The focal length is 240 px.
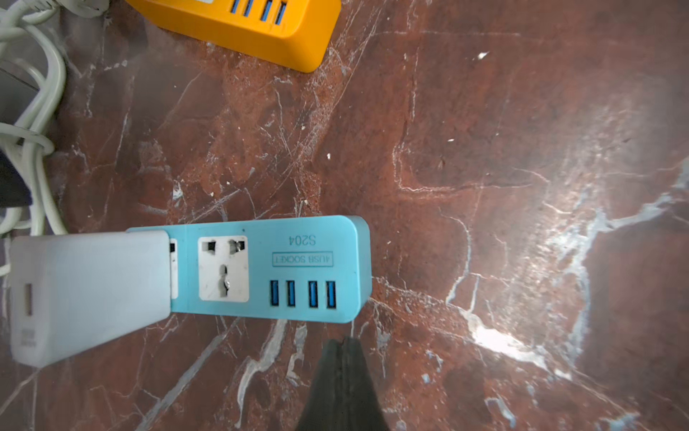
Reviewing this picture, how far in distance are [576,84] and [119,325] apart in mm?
251

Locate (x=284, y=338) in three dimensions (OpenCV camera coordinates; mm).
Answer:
(-38, 75, 157)

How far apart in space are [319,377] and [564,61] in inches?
6.78

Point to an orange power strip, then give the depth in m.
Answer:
(261,26), 0.133 m

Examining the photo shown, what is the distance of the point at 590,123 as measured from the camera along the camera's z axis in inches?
4.57

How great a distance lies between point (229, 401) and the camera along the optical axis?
6.58 inches

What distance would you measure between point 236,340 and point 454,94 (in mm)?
200

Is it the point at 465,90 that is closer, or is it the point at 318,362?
the point at 465,90

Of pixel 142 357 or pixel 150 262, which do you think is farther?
pixel 142 357

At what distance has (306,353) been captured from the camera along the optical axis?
0.500ft

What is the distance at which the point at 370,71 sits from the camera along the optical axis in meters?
0.146

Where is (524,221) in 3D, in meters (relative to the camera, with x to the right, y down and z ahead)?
(0.092, 0.003, 0.122)

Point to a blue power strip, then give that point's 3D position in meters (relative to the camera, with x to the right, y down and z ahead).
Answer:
(298, 261), at (-0.022, 0.022, 0.122)

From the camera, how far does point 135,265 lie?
12.7cm

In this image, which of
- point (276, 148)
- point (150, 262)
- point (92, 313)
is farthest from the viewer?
point (276, 148)

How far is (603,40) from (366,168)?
0.127 m

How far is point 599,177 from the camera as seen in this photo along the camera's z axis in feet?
0.376

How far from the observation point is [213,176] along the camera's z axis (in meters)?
0.176

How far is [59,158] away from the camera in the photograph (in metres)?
0.225
